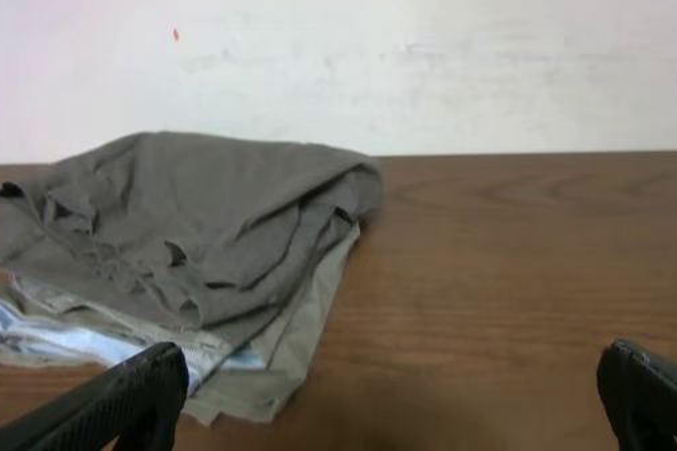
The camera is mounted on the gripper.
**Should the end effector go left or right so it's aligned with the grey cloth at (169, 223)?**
Left

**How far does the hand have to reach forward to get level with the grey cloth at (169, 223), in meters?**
0.282 meters

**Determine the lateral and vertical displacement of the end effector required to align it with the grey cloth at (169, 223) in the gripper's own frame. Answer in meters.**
Left 0.208 meters, then down 0.115 meters

